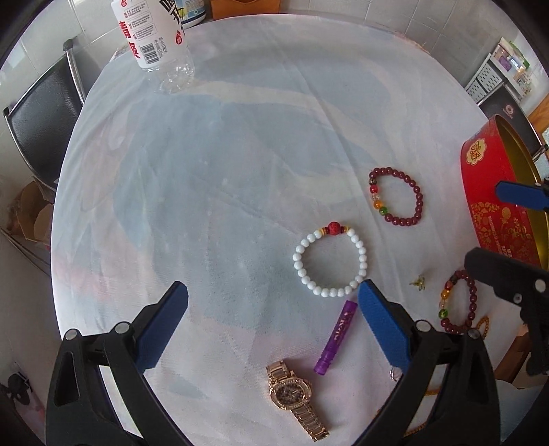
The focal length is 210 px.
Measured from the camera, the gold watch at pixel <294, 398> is 11.4 cm away.
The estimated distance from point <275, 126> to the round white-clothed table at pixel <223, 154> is 5.8 cm.
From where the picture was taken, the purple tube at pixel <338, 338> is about 12.8 cm away.
